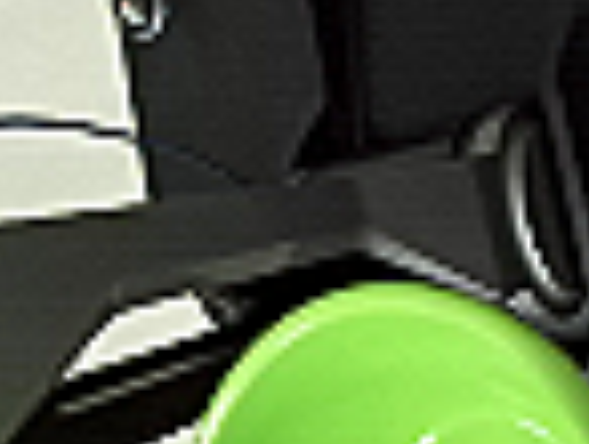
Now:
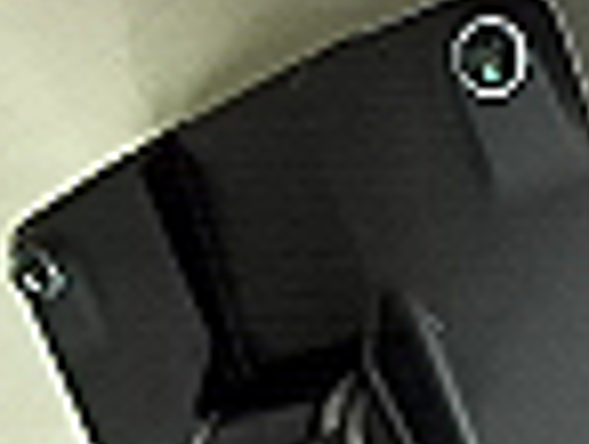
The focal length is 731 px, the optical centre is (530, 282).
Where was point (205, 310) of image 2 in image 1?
[327, 55]
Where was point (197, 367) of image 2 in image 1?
[301, 128]
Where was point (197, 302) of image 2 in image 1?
[320, 42]
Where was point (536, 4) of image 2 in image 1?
out of view
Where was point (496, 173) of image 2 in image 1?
out of view
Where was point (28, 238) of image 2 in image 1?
out of view
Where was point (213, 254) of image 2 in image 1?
out of view
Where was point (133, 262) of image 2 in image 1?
out of view
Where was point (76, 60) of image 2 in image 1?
out of view
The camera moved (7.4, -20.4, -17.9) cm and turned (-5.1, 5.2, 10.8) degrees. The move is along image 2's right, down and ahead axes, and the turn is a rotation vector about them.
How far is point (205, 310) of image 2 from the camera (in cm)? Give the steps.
Same point in image 1: (327, 55)
Lens distortion: small
Corrected for the turn = (327, 55) rotated by (5.1, -5.2, -10.8) degrees = (198, 25)
Disparity in y = 25 - 310 = -285 px
Pixels from centre = 25 - 282 = -257 px
Depth = (focal length * move down - pixels from centre * move ahead) / disparity = (731 * (-20.4) - (-257) * (-17.9)) / (-285) = (-14912.4 - 4600.3) / (-285) = -19512.7 / (-285) = 68.5 cm
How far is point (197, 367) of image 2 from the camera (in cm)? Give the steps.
Same point in image 1: (301, 128)
Lens distortion: small
Corrected for the turn = (301, 128) rotated by (5.1, -5.2, -10.8) degrees = (187, 107)
Disparity in y = 107 - 367 = -260 px
Pixels from centre = 107 - 282 = -175 px
Depth = (focal length * move down - pixels from centre * move ahead) / disparity = (731 * (-20.4) - (-175) * (-17.9)) / (-260) = (-14912.4 - 3132.5) / (-260) = -18044.9 / (-260) = 69.4 cm
